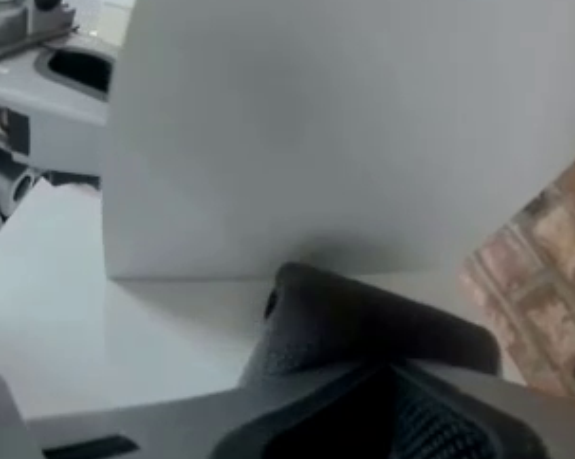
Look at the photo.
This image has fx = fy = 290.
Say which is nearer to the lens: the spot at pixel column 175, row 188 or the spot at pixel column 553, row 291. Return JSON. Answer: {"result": "spot at pixel column 175, row 188"}
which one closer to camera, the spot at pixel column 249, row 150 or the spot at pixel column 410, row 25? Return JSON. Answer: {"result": "spot at pixel column 410, row 25"}
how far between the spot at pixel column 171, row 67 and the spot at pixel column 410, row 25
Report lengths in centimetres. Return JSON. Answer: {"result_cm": 5.4}
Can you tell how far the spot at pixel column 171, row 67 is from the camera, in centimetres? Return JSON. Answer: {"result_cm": 5.6}
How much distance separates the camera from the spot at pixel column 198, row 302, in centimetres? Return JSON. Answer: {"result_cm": 11.7}
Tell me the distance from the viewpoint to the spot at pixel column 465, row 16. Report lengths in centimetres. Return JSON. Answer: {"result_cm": 5.2}
